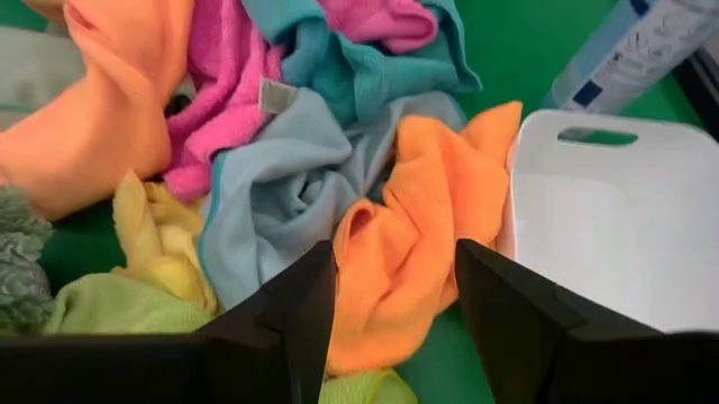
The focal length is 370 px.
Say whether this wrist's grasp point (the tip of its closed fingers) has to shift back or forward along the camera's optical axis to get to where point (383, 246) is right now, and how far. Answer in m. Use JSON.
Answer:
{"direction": "forward", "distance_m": 0.125}

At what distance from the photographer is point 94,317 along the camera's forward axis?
22.9cm

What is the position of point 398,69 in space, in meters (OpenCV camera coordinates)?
(0.033, -0.108, 0.299)

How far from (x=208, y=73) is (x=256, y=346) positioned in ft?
1.042

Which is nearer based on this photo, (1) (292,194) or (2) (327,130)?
(1) (292,194)

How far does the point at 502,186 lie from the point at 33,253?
287 millimetres

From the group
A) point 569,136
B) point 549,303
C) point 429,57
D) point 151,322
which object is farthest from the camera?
point 429,57

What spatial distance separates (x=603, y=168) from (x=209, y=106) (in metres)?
0.331

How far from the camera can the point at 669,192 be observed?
0.919ft

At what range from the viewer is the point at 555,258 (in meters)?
0.296

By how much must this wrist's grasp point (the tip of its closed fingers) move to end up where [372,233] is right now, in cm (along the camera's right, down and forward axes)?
(-0.2, 0.3, 12.4)

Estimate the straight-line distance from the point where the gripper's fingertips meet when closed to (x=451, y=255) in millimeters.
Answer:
132

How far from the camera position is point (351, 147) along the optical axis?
275 mm

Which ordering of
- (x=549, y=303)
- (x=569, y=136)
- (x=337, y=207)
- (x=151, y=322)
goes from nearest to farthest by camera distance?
(x=549, y=303), (x=151, y=322), (x=337, y=207), (x=569, y=136)

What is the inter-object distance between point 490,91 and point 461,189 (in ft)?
0.521

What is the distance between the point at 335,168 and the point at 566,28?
1.067 ft

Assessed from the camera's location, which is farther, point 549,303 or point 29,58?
point 29,58

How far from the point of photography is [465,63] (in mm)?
340

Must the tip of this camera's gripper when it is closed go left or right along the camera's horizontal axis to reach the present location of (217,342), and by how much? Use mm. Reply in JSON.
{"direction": "left", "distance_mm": 25}

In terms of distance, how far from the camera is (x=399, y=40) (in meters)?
0.321

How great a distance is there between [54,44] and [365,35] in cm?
27.0

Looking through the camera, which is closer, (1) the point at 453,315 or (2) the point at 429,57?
(1) the point at 453,315

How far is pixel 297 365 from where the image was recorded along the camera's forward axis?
65 mm

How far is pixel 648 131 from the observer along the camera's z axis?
0.854 feet

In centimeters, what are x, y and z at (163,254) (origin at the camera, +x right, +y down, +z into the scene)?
(-13.3, 3.7, 24.6)

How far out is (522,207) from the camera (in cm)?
31.5

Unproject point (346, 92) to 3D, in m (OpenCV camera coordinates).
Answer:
(-0.010, -0.088, 0.297)
